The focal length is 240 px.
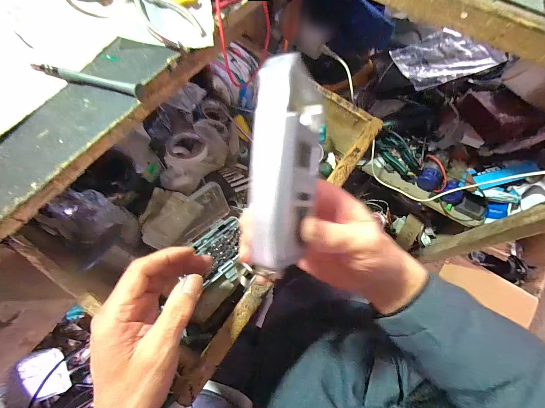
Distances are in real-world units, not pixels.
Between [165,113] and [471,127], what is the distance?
0.661 meters

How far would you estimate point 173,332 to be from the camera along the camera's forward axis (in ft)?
0.607

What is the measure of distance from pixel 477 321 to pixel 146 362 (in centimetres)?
28.1

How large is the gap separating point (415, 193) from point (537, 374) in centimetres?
46.7

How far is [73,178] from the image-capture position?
211 mm

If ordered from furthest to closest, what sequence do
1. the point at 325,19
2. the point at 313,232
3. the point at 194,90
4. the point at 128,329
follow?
the point at 325,19, the point at 194,90, the point at 128,329, the point at 313,232

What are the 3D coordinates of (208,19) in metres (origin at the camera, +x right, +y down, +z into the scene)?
(-0.068, -0.198, 0.261)

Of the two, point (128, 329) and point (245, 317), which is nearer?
point (128, 329)

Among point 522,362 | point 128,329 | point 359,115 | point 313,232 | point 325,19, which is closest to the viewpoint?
point 313,232

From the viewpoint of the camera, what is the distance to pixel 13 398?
0.547 meters

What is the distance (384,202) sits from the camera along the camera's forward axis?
802mm

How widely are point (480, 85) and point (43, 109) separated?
0.831 metres

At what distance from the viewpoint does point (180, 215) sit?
0.356 meters

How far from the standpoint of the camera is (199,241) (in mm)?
330

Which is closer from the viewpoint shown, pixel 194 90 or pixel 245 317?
pixel 245 317

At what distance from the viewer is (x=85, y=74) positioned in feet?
0.746

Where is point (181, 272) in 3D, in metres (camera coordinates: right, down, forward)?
(-0.085, 0.064, 0.226)

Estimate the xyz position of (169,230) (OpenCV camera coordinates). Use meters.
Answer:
(-0.147, 0.037, 0.346)

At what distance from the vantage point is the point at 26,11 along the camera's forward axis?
265mm

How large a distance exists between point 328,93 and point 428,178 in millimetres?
404

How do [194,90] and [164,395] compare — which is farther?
[194,90]

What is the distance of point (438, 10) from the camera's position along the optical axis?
29.3 centimetres

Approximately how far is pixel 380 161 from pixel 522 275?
1.732ft
